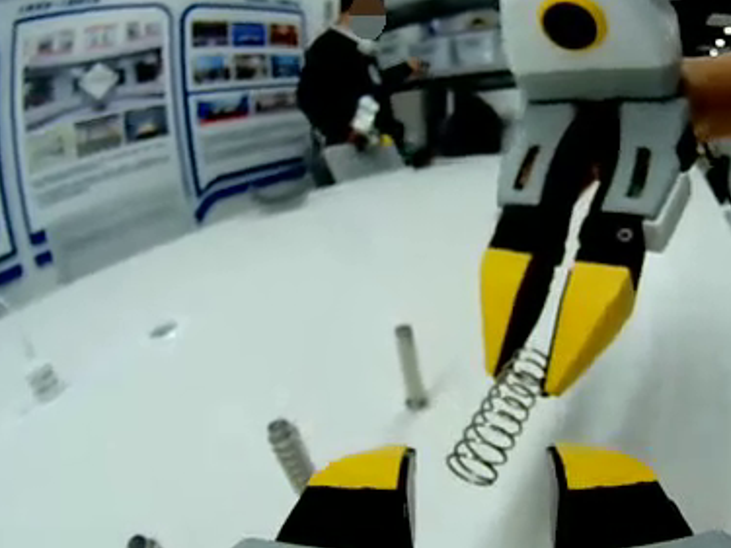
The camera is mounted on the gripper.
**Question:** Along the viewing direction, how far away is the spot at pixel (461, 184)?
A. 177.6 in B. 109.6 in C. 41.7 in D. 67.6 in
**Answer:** C.

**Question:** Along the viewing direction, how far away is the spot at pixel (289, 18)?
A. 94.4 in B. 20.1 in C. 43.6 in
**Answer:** A.

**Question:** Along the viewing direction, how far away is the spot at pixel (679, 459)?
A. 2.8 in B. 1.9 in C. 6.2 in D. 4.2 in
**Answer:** C.

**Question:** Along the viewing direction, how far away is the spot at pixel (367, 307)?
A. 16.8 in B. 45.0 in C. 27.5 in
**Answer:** A.

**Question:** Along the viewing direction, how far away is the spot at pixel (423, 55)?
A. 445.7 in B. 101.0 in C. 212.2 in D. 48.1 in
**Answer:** B.

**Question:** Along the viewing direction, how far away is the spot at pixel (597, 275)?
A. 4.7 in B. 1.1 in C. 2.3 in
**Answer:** A.

